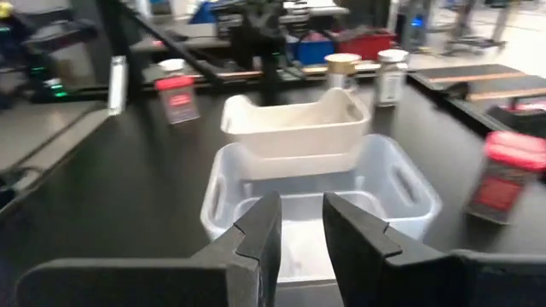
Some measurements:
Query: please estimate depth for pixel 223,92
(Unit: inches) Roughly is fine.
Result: 28
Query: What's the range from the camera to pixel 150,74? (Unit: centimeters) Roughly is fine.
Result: 76
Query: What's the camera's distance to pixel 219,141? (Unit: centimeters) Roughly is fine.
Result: 50
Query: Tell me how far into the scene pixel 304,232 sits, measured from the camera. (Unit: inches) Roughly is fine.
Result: 12
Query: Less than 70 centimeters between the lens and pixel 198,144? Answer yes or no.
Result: yes
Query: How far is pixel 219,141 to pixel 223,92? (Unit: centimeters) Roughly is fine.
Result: 26
